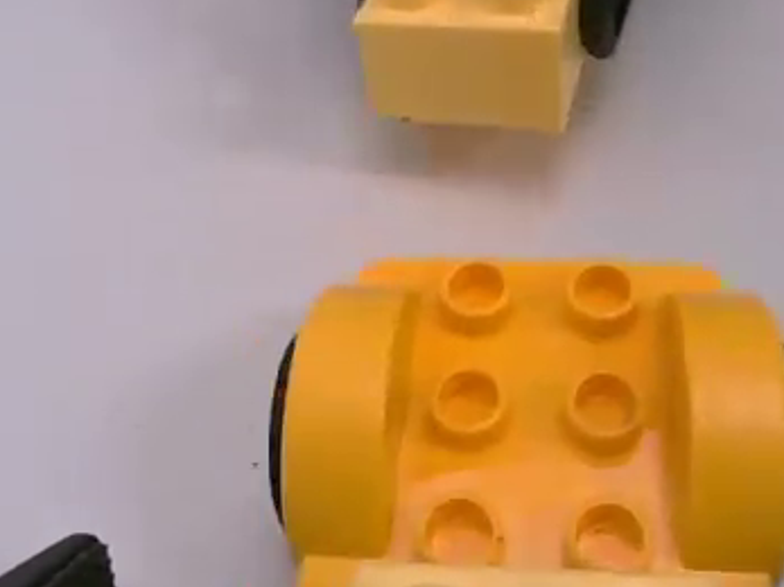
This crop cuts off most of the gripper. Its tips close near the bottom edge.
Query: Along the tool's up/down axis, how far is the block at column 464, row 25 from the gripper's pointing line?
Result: Up 4.6 centimetres
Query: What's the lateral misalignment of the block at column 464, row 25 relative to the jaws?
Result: Left 0.4 centimetres
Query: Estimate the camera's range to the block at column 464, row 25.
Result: 13.3 centimetres
